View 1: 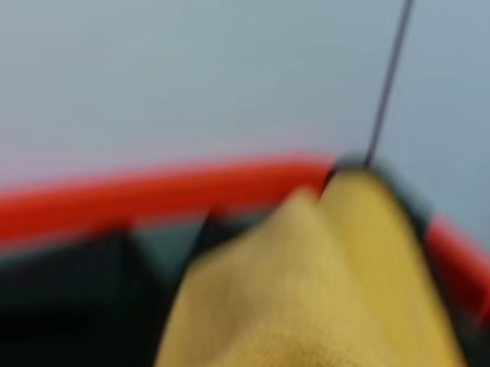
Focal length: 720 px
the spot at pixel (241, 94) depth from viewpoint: 323 mm
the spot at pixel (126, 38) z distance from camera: 284 mm
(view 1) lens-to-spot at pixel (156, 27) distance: 288 mm
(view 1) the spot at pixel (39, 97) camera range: 281 mm
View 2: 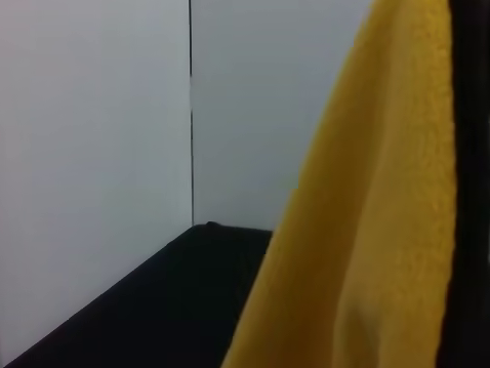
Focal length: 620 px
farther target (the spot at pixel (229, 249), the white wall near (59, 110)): the spot at pixel (229, 249)
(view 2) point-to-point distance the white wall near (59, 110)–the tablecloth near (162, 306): 228 mm
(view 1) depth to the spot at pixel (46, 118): 286 mm
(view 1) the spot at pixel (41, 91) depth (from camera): 280 mm
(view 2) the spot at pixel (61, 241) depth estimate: 615 mm
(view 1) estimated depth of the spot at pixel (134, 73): 294 mm
